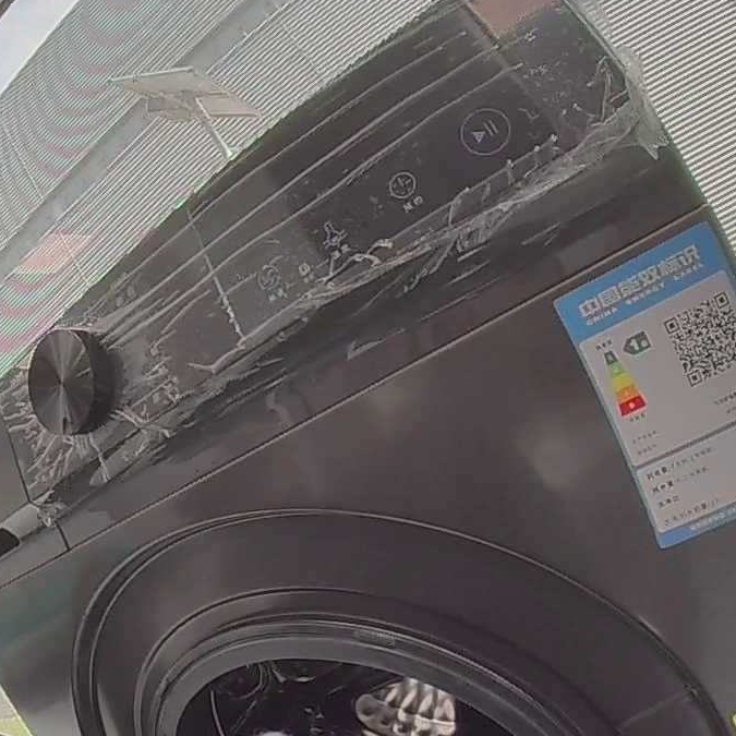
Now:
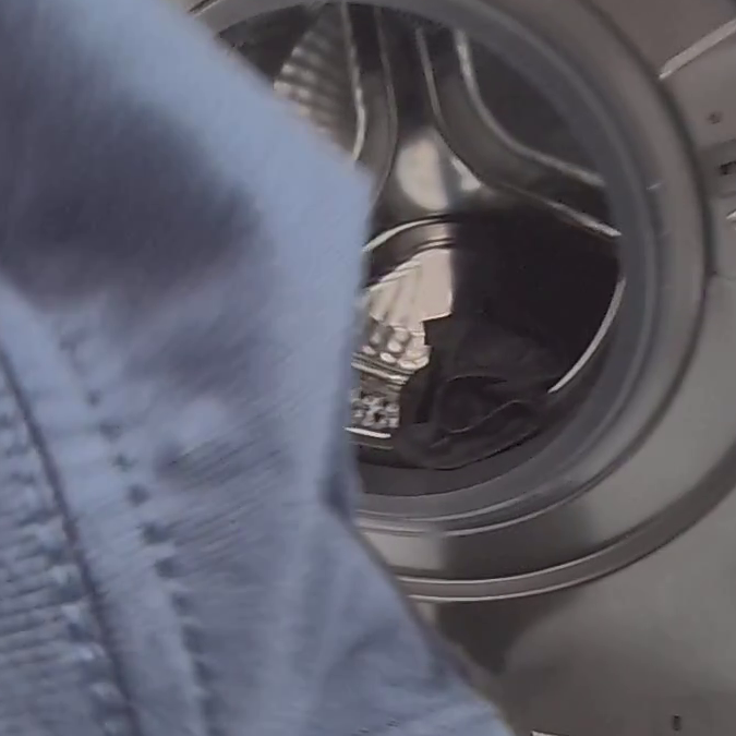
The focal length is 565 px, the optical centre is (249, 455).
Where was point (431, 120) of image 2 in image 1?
hidden
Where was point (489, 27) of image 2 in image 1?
[480, 699]
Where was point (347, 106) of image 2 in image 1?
hidden
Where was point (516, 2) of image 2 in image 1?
[505, 682]
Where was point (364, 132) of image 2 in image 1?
hidden
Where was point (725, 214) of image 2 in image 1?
out of view
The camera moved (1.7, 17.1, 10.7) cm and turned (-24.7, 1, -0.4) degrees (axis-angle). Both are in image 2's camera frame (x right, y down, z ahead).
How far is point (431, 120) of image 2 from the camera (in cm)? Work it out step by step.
Same point in image 1: hidden, so can't triangulate
Estimated depth ≈ 43.6 cm
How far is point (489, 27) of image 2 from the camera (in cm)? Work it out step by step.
Same point in image 1: (480, 699)
Lens distortion: too large to triangulate
Estimated depth ≈ 17.8 cm
